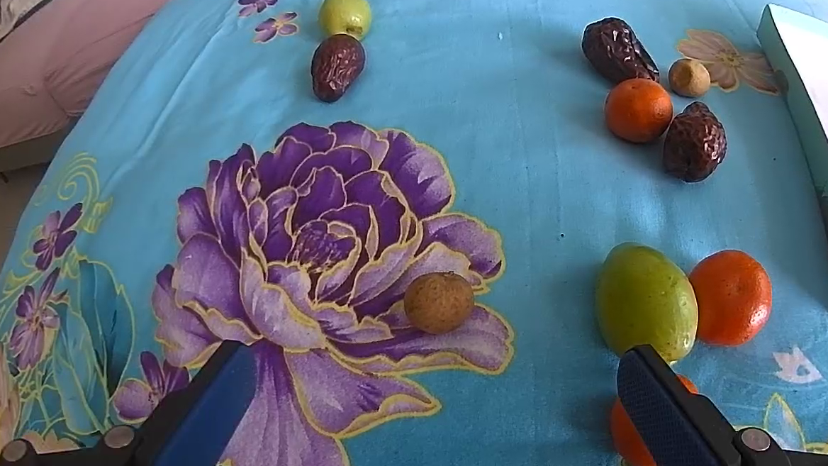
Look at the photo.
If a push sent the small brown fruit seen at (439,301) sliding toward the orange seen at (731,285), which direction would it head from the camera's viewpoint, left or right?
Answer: right
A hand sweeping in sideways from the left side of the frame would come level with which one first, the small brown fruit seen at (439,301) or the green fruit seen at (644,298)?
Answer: the small brown fruit
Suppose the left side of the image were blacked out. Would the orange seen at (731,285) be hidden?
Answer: no
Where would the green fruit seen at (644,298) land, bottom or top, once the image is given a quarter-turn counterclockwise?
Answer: top
